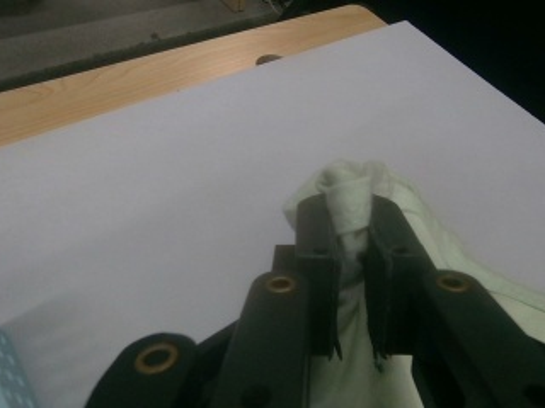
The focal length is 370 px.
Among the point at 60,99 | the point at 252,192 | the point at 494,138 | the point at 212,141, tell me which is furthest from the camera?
the point at 494,138

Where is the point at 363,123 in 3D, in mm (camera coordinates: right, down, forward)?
(107, -95, 424)

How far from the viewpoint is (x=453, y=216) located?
14.24 inches

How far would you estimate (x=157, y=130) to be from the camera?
1.243ft

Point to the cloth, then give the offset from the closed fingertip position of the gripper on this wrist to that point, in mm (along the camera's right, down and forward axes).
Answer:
[353, 199], offset (2, -9, -13)

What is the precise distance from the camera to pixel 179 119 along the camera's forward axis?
1.282 ft

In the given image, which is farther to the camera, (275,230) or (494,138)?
(494,138)

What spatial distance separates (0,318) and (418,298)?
0.293 meters

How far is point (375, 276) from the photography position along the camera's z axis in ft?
0.272

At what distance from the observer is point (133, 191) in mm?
335

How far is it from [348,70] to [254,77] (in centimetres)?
12.7

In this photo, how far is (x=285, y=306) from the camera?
65mm

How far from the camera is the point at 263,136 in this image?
1.287 ft

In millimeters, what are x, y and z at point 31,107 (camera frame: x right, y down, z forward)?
(-245, -99, 400)

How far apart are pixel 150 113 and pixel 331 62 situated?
243 mm

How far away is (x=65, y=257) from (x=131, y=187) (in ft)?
0.253

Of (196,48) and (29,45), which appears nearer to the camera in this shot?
(196,48)

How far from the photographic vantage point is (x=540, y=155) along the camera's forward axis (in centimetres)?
43.3
